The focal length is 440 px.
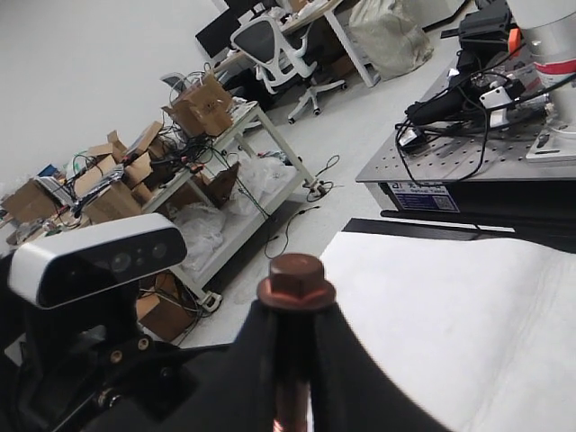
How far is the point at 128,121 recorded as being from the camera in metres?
3.742

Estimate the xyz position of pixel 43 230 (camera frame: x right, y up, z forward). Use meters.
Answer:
(-1.514, -0.198, 2.703)

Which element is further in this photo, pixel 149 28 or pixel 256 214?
pixel 149 28

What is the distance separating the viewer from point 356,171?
7.800 feet

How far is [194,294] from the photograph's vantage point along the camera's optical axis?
223.9 centimetres

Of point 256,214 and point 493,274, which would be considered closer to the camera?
point 493,274

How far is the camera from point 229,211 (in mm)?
2496

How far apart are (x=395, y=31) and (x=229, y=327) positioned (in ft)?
6.632

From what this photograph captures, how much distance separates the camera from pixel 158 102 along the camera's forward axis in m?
3.874

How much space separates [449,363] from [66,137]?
145.30 inches

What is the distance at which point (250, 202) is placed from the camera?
7.792 feet

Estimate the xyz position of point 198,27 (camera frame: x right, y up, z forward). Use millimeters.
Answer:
(-858, 1517, 3980)

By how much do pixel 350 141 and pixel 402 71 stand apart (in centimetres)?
65.9

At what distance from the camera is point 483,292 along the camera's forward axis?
1.701 feet

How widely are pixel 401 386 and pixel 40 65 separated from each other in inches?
148.14

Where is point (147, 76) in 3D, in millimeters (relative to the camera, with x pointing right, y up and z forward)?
(-1255, 1028, 3798)

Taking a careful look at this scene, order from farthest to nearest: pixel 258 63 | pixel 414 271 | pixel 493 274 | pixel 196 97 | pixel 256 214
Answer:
1. pixel 258 63
2. pixel 256 214
3. pixel 196 97
4. pixel 414 271
5. pixel 493 274

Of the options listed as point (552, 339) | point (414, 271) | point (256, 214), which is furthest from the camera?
point (256, 214)

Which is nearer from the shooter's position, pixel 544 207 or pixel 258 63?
pixel 544 207

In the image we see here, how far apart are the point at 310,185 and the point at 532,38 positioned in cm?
198.7

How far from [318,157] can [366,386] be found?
2.766m

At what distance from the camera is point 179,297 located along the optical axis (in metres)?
2.252

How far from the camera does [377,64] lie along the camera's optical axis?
2.979 meters
